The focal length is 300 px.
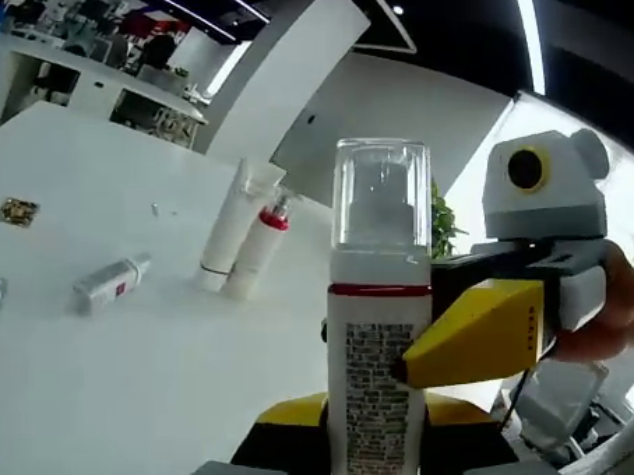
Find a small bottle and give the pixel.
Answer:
(109,284)

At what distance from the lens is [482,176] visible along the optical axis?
2.192 metres

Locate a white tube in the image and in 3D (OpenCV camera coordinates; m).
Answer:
[238,220], at (-0.096, -0.022, 0.348)

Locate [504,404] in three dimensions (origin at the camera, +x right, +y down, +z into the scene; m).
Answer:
(0.610, 0.561, 0.723)

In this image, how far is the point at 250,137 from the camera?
106.38 inches

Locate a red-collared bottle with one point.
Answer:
(261,249)

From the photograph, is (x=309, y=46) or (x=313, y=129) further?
(x=313, y=129)

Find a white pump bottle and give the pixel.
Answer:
[376, 368]

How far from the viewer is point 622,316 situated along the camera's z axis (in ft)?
0.359

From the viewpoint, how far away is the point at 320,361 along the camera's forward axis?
37.2 centimetres

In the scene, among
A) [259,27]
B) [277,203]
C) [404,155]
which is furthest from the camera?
[259,27]

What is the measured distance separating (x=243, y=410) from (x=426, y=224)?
0.252 meters

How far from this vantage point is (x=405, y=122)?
2.704 meters

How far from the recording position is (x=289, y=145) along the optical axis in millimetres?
3576

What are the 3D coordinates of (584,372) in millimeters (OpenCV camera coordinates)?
(1123, 572, 770)

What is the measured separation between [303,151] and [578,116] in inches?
117.97

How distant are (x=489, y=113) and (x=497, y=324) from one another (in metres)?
2.878

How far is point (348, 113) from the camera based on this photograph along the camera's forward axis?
3146mm

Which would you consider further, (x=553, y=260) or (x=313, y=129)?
(x=313, y=129)

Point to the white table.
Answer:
[120,382]

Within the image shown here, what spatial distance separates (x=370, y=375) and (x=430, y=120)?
2941mm

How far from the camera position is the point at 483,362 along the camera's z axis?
2.38 inches
